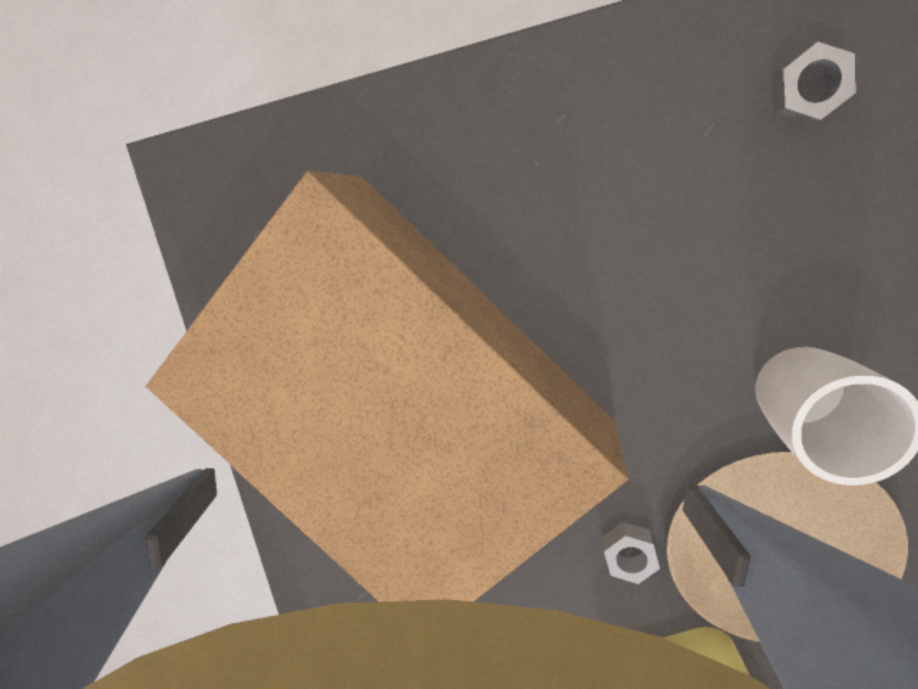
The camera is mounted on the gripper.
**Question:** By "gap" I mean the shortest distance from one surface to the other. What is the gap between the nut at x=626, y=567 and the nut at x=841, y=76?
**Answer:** 26.4 centimetres

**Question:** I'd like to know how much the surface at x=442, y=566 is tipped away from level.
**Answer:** 0°

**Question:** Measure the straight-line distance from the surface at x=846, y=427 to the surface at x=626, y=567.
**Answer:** 16.1 centimetres

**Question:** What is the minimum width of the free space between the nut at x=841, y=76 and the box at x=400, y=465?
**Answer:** 18.4 centimetres

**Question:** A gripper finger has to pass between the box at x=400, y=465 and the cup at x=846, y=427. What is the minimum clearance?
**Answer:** 8.2 centimetres

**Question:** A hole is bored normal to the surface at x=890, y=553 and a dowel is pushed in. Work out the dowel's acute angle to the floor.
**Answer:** 57°

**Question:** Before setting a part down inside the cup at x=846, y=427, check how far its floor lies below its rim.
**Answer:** 6.3 centimetres

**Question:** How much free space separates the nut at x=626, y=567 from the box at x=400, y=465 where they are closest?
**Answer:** 5.8 centimetres

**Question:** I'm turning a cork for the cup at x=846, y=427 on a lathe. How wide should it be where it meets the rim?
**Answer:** 5.0 centimetres

